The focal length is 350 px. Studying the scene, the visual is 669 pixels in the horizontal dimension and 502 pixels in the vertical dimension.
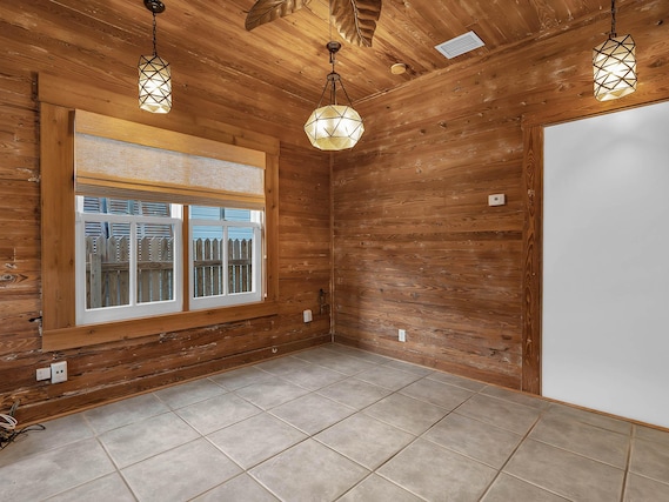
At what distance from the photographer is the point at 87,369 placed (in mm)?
2574

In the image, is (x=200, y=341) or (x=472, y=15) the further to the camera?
(x=200, y=341)

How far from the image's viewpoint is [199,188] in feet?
10.5

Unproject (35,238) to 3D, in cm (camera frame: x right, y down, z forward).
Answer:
(-207, -9, 236)

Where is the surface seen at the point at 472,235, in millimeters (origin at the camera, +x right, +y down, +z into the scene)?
(1254, -140, 3302)

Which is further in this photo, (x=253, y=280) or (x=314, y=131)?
(x=253, y=280)

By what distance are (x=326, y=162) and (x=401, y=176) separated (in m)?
1.08

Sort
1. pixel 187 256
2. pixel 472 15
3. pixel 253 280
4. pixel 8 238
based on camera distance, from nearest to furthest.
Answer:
pixel 8 238 < pixel 472 15 < pixel 187 256 < pixel 253 280

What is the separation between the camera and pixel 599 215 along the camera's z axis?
106 inches

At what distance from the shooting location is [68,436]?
7.15 ft

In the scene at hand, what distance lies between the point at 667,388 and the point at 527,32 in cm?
278

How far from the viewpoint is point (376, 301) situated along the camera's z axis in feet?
13.2

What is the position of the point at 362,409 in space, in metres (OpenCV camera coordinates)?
(0.21, 1.19, 2.66)

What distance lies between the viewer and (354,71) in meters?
3.48

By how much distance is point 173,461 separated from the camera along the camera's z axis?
1961 mm

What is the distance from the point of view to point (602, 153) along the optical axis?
267cm

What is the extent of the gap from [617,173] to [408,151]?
5.78 feet

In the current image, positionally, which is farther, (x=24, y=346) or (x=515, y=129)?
(x=515, y=129)

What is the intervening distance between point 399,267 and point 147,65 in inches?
111

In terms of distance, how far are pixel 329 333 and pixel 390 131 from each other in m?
2.52

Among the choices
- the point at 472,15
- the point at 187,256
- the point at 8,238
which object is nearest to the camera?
the point at 8,238

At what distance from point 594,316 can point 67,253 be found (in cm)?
388

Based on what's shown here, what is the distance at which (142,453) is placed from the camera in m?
2.03
